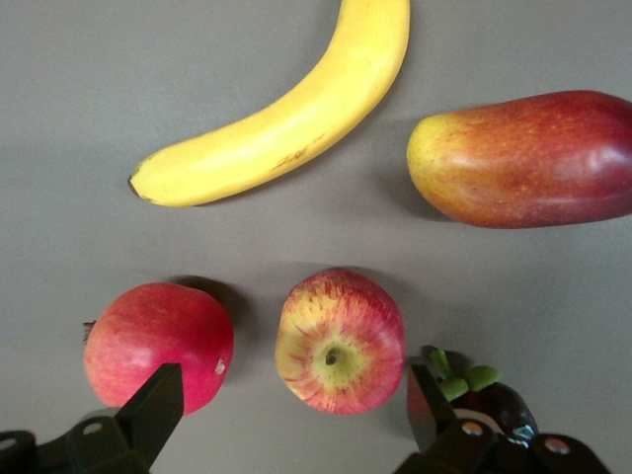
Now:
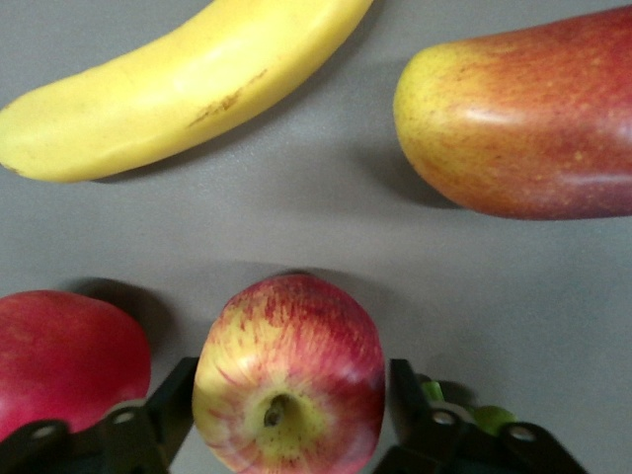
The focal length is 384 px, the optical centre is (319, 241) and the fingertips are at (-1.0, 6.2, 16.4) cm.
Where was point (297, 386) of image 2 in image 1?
[347, 338]
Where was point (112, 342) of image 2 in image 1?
[213, 317]
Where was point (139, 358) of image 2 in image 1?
[228, 330]
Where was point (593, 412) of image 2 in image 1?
[561, 373]
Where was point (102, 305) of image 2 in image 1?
[202, 293]
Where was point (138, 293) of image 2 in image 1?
[220, 286]
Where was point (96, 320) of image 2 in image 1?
[202, 302]
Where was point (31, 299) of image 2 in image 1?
[157, 288]
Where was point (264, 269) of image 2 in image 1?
[313, 267]
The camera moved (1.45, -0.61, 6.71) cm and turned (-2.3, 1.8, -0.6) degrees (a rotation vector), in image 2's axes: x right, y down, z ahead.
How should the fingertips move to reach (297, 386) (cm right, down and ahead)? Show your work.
In image 1: (347, 338)
Lens distortion: small
With the camera's turn undone = (347, 338) rotated by (2.3, -1.8, 0.6) degrees = (334, 322)
Shift in y = 322 - 386 = -64 px
Pixels from centre = 322 - 241 = 81 px
Depth = (focal length × move down - pixels from centre × move ahead) / shift = (384 × (-0.61) - 81 × 6.71) / (-64) = (-234.24 - 543.51) / (-64) = -777.75 / (-64) = 12.2 cm
Right of the camera = (x - centre x) × depth / focal length = (297 - 319) × 12.2 / 384 = -0.7 cm
Down from the camera = (y - centre y) × depth / focal length = (386 - 241) × 12.2 / 384 = 4.6 cm
From the fingertips = (right, down, depth) - fingertips = (-0.7, 4.6, 12.2) - (-1.0, 6.2, 16.4) = (0.3, -1.6, -4.2) cm
Would the fingertips close on that exact spot? no
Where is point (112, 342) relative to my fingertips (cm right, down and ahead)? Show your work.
In image 1: (213, 317)
Lens distortion: small
With the camera's turn undone = (213, 317) rotated by (2.3, -1.8, 0.6) degrees = (200, 301)
Shift in x = 200 - 112 = 88 px
Pixels from centre = 200 - 319 = -119 px
Depth = (focal length × move right - pixels from centre × move ahead) / shift = (384 × 1.45 - (-119) × 6.71) / 88 = (556.8 - (-798.49)) / 88 = 1355.29 / 88 = 15.4 cm
Right of the camera = (x - centre x) × depth / focal length = (112 - 319) × 15.4 / 384 = -8.3 cm
Down from the camera = (y - centre y) × depth / focal length = (342 - 241) × 15.4 / 384 = 4.1 cm
From the fingertips = (right, down, depth) - fingertips = (-8.3, 4.1, 15.4) - (-1.0, 6.2, 16.4) = (-7.3, -2.1, -1.0) cm
Would the fingertips close on that exact spot? no
